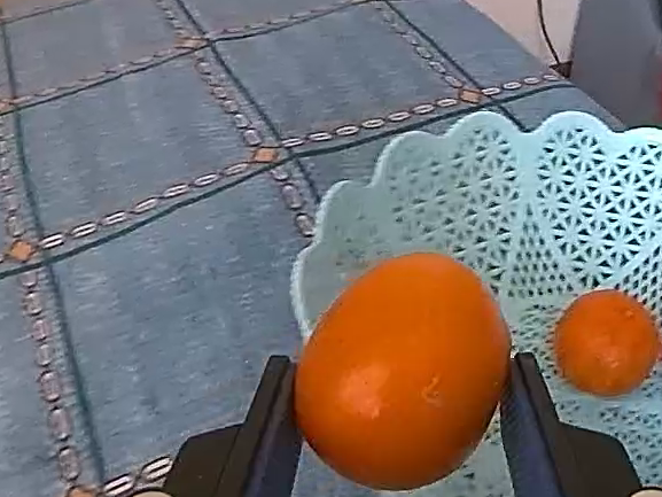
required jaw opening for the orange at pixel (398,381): 3.1 cm
